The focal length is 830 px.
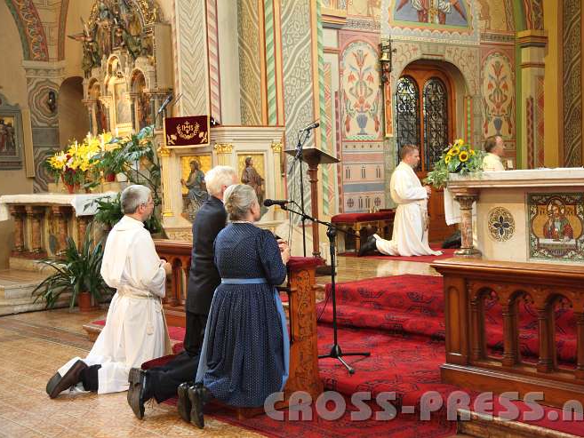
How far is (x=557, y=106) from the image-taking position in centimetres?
1434

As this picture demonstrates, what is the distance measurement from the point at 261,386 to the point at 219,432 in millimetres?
378

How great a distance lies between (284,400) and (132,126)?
8212mm

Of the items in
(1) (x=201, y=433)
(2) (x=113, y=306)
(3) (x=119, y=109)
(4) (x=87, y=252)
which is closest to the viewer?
(1) (x=201, y=433)

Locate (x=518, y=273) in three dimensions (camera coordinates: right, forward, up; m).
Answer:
(1.32, 4.82, -0.32)

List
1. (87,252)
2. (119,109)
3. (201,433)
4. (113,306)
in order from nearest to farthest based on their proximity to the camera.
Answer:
(201,433) → (113,306) → (87,252) → (119,109)

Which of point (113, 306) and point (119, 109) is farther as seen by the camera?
point (119, 109)

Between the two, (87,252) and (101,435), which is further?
(87,252)

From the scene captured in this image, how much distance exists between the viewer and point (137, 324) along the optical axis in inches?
244

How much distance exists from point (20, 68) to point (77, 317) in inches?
264

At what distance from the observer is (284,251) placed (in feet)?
17.6

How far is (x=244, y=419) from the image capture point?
17.5 ft

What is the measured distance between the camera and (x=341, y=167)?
12373 mm

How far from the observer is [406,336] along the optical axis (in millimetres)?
6709

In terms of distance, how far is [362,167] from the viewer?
1263 cm

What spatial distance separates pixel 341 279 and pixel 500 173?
199 centimetres

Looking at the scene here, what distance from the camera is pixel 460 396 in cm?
500

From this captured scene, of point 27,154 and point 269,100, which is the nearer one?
point 269,100

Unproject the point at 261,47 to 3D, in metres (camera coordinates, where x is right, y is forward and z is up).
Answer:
(-0.40, 10.94, 2.26)

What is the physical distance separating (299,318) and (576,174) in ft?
10.4

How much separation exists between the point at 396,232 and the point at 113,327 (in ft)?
18.4

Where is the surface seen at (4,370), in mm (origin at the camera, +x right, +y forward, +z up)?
(-2474, 7180, -1298)

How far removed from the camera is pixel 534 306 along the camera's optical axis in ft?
15.9
